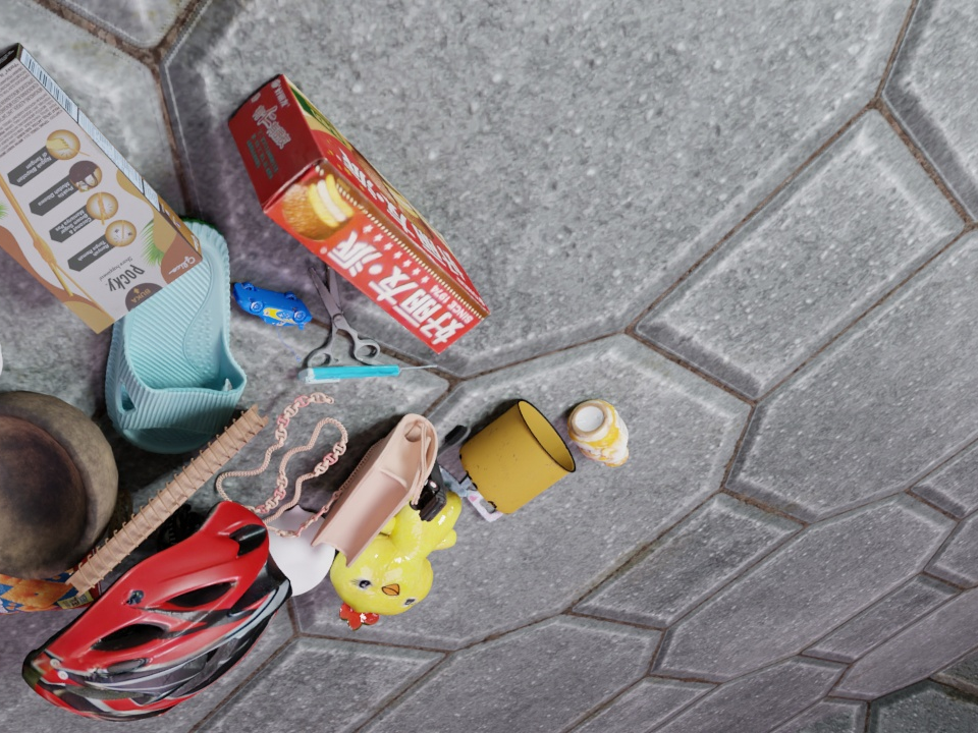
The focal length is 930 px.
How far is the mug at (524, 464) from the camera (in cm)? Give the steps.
Edges: (477, 491), (559, 433)
Real size ≈ 11.4 cm
Size in pixels = √((559 − 477)² + (491 − 433)²) = 100 px
Depth = focal length × real size / size in pixels = 930 × 11.4 / 100 = 106.0 cm
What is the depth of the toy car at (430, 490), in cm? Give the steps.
Edges: (439, 464), (413, 509)
Real size ≈ 5.8 cm
Size in pixels = √((439 − 413)² + (509 − 464)²) = 52 px
Depth = focal length × real size / size in pixels = 930 × 5.8 / 52 = 103.7 cm
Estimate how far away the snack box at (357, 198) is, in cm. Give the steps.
Edges: (239, 108), (462, 335)
Real size ≈ 25.0 cm
Size in pixels = √((462 − 239)² + (335 − 108)²) = 318 px
Depth = focal length × real size / size in pixels = 930 × 25.0 / 318 = 73.1 cm
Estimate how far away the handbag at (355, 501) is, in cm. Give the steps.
Edges: (284, 537), (410, 413)
Real size ≈ 18.8 cm
Size in pixels = √((410 − 284)² + (537 − 413)²) = 177 px
Depth = focal length × real size / size in pixels = 930 × 18.8 / 177 = 98.8 cm
